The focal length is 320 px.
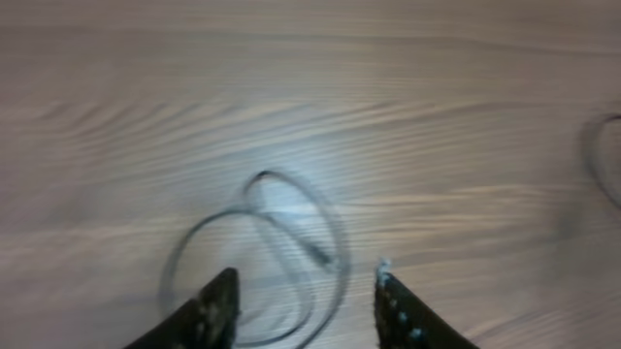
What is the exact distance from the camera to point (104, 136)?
31.6cm

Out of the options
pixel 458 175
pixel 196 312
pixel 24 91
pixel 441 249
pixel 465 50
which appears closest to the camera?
pixel 196 312

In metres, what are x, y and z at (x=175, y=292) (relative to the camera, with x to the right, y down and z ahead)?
(-0.133, 0.114, 0.306)

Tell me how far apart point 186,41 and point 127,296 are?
275 millimetres

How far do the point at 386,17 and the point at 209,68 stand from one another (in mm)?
249

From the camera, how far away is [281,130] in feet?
1.19

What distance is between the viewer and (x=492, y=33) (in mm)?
470

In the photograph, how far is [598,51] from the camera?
51.9 centimetres

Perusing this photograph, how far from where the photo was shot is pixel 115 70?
1.085 feet

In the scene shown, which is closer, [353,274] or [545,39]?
[353,274]

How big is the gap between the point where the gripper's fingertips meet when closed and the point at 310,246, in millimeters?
255

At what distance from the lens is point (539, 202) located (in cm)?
43.3

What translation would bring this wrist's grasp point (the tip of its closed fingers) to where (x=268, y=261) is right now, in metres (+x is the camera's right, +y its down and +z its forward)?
(-0.045, 0.057, 0.237)

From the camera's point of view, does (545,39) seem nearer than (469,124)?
No

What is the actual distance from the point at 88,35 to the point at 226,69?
145mm

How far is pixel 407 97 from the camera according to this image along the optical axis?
1.353 feet

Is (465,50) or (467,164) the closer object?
(467,164)

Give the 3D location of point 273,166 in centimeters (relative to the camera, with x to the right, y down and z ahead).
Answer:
(-4.3, -1.0, 35.2)

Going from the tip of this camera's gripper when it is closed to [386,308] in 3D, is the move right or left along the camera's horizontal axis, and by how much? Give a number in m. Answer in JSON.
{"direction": "right", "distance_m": 0.020}

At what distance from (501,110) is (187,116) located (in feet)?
1.38

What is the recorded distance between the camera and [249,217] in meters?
0.34

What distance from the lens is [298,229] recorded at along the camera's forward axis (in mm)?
346

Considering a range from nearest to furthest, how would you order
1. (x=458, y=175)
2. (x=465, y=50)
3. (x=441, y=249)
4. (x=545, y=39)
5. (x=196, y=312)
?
(x=196, y=312), (x=441, y=249), (x=458, y=175), (x=465, y=50), (x=545, y=39)

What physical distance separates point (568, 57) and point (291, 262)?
1.774 ft

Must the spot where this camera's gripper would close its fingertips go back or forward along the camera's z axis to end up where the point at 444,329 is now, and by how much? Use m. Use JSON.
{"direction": "back", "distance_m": 0.034}

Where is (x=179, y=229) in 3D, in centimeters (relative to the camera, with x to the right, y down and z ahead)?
(-13.3, 5.5, 31.7)

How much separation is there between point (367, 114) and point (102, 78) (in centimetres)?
29.7
